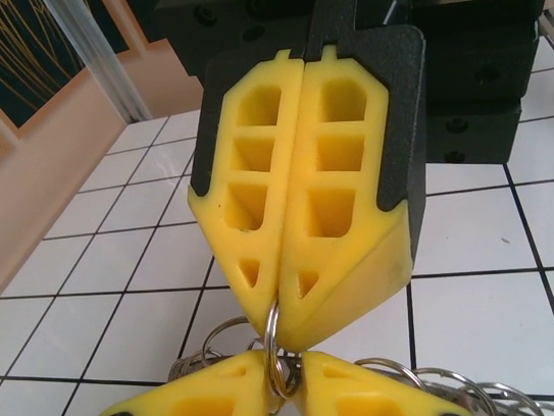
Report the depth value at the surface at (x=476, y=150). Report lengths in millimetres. 130 mm
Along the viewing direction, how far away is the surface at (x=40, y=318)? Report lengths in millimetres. 453 mm
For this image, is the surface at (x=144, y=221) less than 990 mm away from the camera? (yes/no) Yes
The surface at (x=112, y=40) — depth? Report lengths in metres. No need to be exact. 0.76 m
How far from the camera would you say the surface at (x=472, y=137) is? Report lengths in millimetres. 126 mm
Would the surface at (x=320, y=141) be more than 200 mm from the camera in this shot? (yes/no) No
